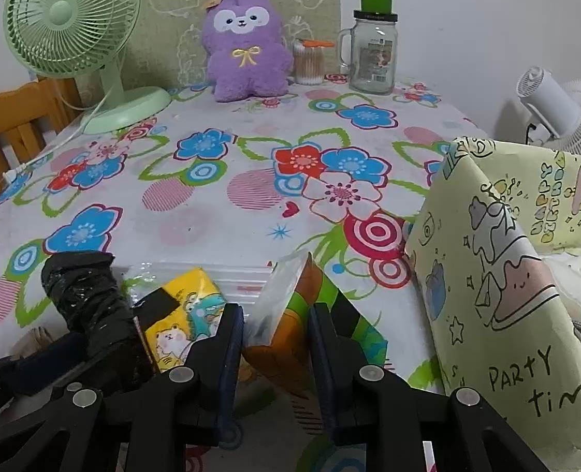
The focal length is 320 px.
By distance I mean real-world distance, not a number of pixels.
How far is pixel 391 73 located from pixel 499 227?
1.455 ft

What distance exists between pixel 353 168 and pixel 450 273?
186 millimetres

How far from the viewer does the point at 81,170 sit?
13.32 inches

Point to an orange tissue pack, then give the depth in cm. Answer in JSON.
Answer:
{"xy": [288, 324], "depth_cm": 11.0}

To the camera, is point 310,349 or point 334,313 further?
point 334,313

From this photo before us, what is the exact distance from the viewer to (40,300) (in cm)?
19.2

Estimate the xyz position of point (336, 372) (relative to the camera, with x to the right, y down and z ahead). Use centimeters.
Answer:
(1.3, 3.7, 8.0)

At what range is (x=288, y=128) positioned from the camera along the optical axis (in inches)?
14.98

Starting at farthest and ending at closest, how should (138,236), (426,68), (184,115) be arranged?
(426,68), (184,115), (138,236)

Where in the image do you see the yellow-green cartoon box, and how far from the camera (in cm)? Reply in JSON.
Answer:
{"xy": [531, 288], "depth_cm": 8.1}

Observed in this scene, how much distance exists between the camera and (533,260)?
0.273 ft

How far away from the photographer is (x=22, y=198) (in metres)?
0.30

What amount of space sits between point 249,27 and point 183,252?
1.288 feet

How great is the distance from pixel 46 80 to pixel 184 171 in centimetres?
47.5

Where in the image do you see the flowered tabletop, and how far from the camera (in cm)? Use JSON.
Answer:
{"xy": [226, 210], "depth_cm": 26.3}

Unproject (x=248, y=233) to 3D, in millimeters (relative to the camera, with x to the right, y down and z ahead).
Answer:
(-32, -2, 242)

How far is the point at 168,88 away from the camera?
0.57 meters

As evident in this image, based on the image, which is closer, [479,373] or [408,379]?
[479,373]

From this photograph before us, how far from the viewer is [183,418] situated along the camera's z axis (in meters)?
0.07

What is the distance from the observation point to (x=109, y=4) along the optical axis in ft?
0.93
